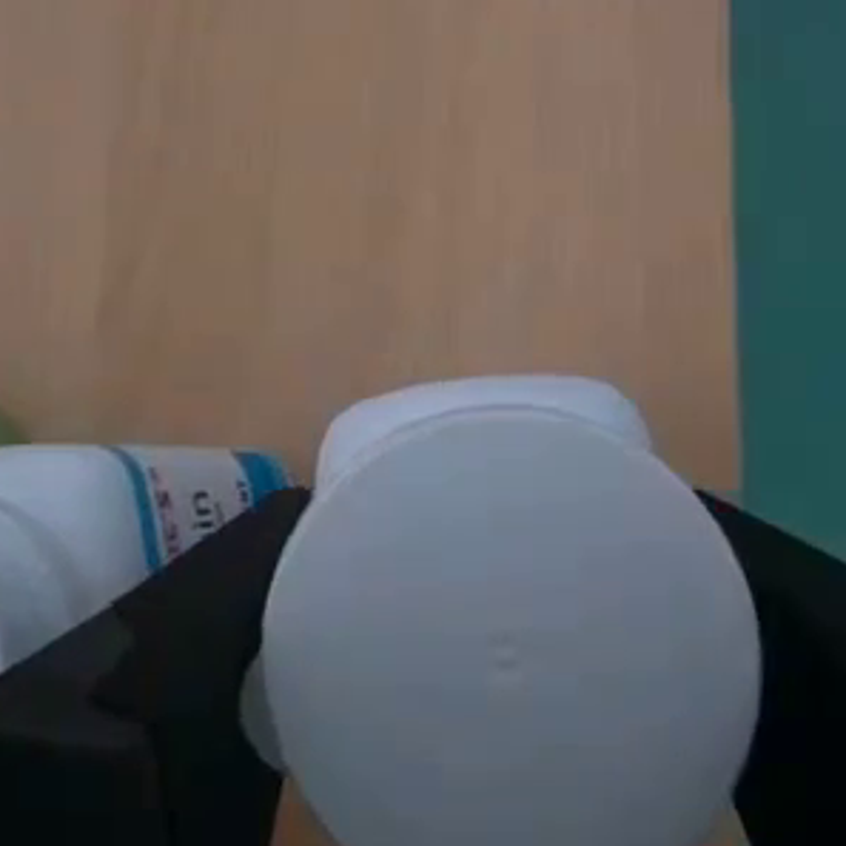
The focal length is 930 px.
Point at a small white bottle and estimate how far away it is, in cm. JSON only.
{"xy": [514, 667], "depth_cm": 7.1}
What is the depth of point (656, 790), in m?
0.07
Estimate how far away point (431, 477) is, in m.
0.07
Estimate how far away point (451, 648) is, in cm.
7.1
